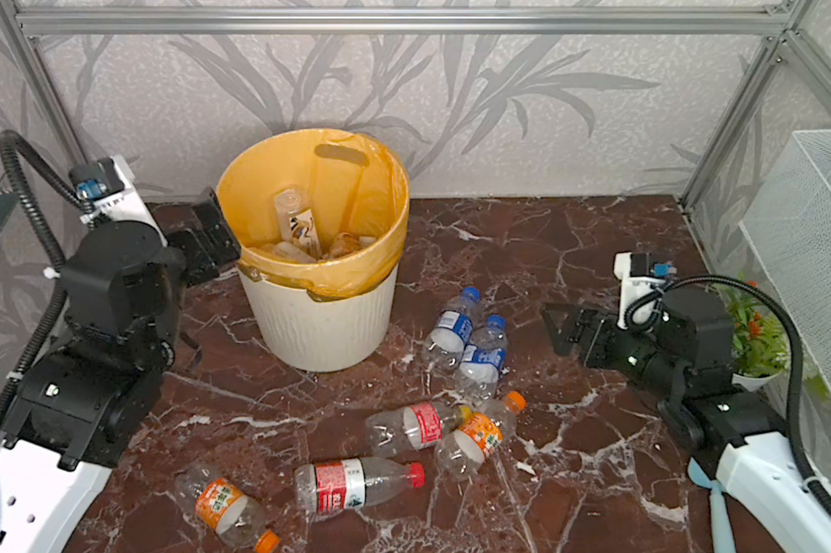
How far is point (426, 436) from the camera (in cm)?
87.6
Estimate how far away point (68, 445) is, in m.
0.421
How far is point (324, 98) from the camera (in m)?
1.098
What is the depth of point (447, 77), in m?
1.068
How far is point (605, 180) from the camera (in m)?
1.249
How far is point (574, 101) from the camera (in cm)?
110.7
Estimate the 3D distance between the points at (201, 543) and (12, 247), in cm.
55.0
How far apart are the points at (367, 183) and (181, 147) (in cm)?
43.8
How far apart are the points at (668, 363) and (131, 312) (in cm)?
52.8
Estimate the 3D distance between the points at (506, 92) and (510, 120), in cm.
6.3
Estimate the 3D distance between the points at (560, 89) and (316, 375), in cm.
64.8
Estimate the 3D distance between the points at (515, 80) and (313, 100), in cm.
35.4
